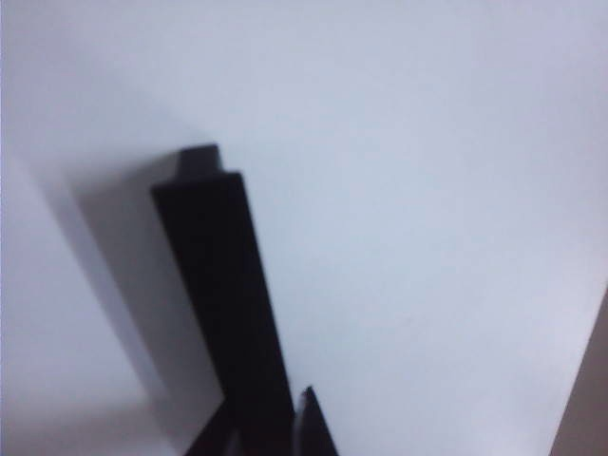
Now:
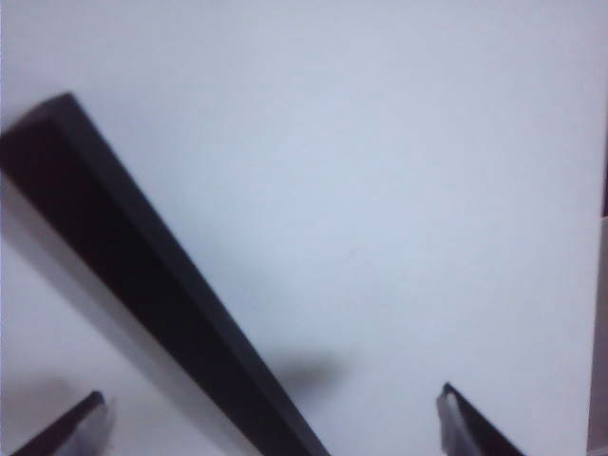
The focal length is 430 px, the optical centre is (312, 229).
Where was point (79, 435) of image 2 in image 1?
on the gripper
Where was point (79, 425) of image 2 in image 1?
on the gripper
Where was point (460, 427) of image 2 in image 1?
on the gripper
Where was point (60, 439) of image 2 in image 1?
on the gripper
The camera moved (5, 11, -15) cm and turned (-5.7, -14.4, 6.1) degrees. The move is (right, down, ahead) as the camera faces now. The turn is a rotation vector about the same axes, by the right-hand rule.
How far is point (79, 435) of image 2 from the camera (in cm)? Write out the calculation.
Same point in image 1: it moves with the camera, so can't triangulate
Estimated depth ≈ 8.1 cm
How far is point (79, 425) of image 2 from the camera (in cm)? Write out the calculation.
Same point in image 1: it moves with the camera, so can't triangulate
Estimated depth ≈ 8.2 cm
